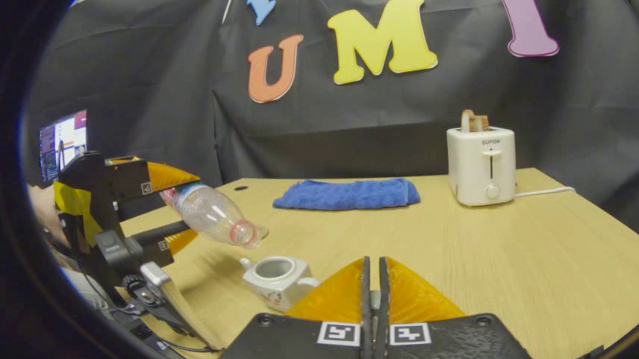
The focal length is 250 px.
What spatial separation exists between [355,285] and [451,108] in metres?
0.69

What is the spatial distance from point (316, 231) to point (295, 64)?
831 millimetres

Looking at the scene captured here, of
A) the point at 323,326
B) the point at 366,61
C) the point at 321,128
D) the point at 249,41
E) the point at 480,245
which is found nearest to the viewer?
the point at 323,326

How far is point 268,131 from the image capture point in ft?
3.61

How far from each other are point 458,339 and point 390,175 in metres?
0.79

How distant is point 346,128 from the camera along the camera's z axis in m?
0.85

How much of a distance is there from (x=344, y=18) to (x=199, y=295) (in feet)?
3.35

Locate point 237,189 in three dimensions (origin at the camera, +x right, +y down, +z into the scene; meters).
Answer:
(-0.330, 0.047, 0.937)

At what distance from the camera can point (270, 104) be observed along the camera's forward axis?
107.7cm

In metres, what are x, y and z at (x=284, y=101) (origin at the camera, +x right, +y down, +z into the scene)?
(-0.162, -0.377, 1.015)

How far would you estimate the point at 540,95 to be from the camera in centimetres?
44.0

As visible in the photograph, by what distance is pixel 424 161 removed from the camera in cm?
72.6

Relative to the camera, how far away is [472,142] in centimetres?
39.3

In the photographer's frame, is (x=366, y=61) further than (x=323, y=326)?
Yes

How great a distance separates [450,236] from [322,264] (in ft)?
0.68

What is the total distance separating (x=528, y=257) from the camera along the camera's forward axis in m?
0.22

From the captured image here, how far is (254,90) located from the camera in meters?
1.14

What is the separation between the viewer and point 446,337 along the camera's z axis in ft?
0.18

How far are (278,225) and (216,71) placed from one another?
1.32m

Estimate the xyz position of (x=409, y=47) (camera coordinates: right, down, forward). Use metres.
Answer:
(0.261, -0.477, 0.634)

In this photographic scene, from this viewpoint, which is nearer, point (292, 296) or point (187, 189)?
point (292, 296)

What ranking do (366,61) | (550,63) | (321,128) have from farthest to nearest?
(321,128) > (366,61) > (550,63)

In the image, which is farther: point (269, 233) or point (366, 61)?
point (366, 61)
